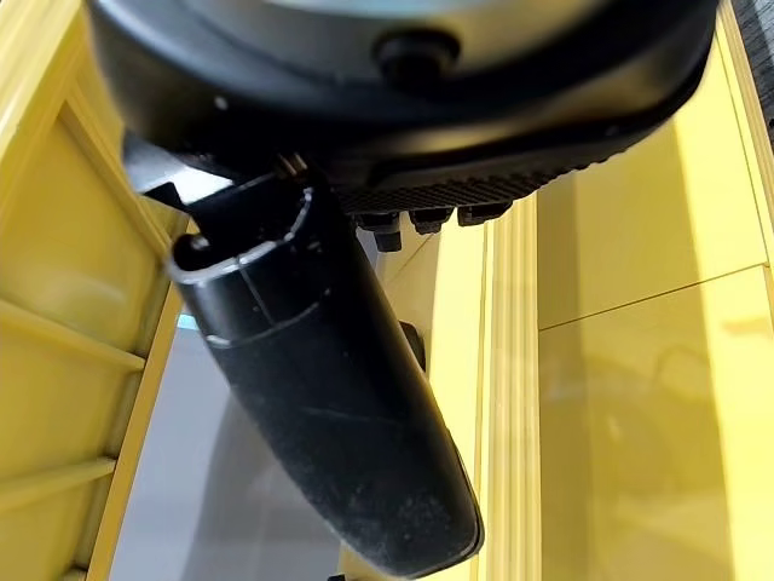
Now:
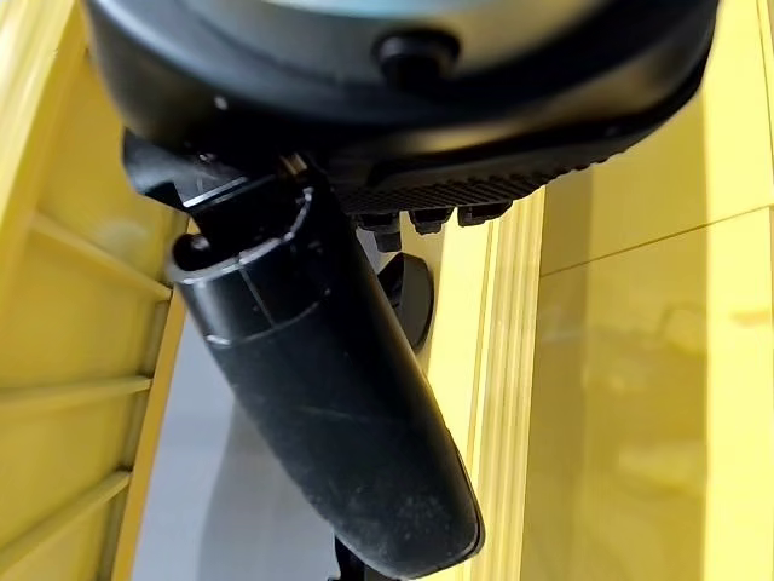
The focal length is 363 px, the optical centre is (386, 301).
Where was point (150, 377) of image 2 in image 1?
[115, 457]
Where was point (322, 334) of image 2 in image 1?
on the gripper
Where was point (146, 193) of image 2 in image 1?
on the gripper
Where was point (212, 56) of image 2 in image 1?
on the gripper
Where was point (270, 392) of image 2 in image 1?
on the gripper
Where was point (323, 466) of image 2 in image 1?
on the gripper
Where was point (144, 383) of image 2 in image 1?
[108, 465]
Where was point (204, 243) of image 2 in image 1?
on the gripper
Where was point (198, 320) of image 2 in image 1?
on the gripper
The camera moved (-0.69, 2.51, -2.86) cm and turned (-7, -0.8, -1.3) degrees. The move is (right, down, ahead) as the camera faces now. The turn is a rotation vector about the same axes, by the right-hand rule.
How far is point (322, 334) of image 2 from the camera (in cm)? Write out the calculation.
Match in image 1: it moves with the camera, so can't triangulate
Depth ≈ 6.5 cm
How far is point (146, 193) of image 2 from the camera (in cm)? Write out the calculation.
Match in image 1: it moves with the camera, so can't triangulate
Depth ≈ 5.8 cm
